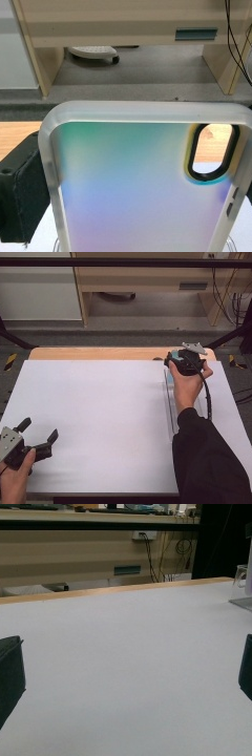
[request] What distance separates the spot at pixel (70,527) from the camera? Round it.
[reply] About 106 cm.
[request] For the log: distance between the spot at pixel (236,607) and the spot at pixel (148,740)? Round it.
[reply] About 37 cm.
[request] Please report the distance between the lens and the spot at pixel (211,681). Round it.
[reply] About 25 cm.
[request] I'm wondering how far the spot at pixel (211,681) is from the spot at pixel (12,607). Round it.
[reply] About 33 cm.
